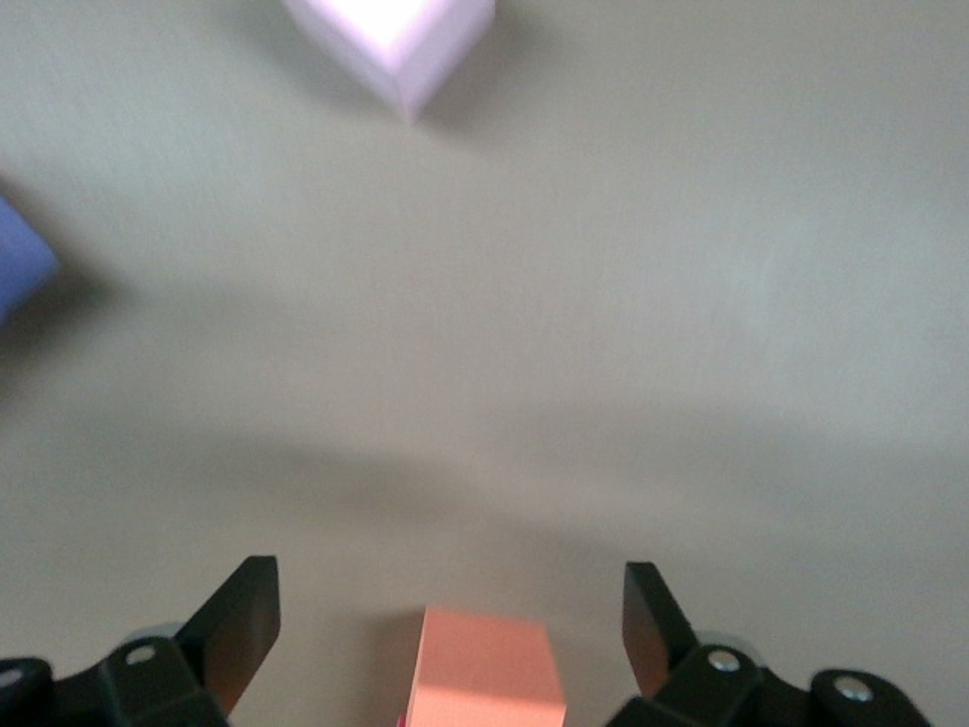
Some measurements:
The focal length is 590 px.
### If the photo were cut vertically halfway between the purple block at 28,261 and the orange block at 486,673, would the orange block at 486,673 be on the right or left piece? Format: JSON
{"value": "right"}

### Which way, right or left, would the purple block at 28,261 travel in the picture if someone kicked it straight at the orange block at 486,673? Format: JSON
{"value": "right"}

